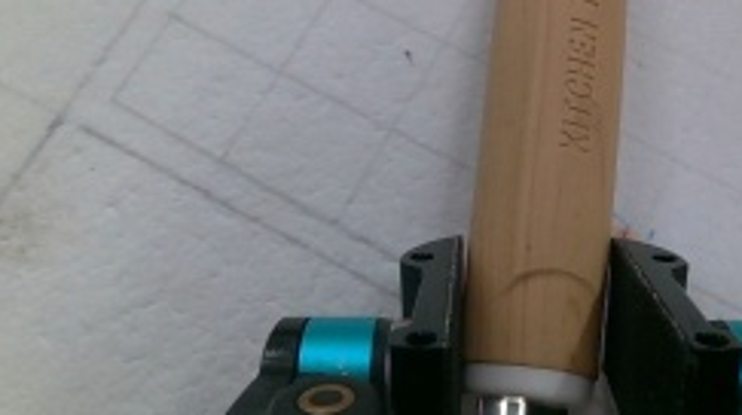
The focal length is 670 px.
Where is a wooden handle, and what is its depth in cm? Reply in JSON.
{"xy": [548, 163], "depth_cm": 9.0}
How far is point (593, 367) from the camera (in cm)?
9.2
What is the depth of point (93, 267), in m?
0.112
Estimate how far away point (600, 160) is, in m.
0.092
